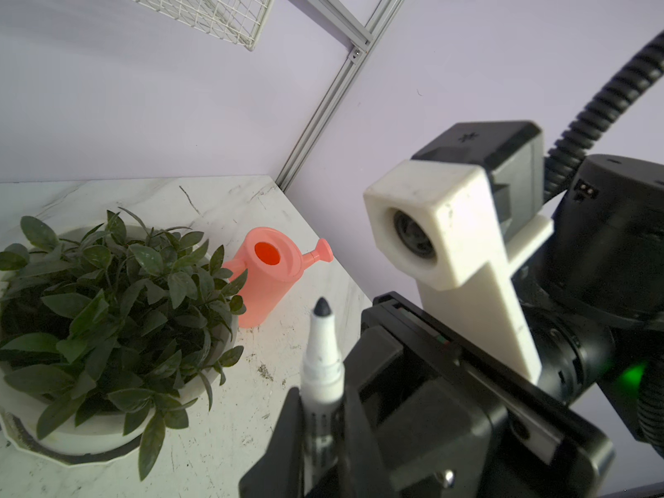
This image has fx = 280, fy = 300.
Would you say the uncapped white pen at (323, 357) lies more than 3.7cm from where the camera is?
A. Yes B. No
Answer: A
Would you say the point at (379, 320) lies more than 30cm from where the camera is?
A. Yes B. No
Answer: B
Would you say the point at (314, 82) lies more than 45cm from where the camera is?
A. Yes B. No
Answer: A
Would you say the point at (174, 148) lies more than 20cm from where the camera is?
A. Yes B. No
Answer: A
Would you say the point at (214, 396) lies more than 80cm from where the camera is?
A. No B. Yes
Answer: A
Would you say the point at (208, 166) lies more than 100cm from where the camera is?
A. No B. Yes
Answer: A
